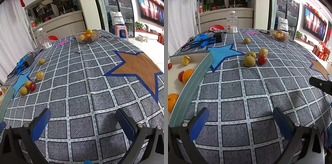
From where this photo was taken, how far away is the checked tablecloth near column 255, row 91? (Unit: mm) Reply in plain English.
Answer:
Its depth is about 139 mm.
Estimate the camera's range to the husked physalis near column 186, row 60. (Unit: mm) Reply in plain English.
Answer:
Approximately 163 mm.
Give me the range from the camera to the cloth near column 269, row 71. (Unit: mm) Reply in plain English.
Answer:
178 mm.
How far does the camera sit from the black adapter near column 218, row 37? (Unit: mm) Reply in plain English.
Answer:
About 274 mm from the camera.
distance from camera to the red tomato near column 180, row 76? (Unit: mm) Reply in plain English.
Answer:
Depth: 120 mm.
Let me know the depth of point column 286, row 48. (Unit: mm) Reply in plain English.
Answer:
Somewhere near 302 mm.
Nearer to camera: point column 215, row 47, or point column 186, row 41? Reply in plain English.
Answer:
Point column 215, row 47.
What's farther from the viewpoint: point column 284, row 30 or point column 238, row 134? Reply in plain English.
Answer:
Point column 284, row 30 is further.
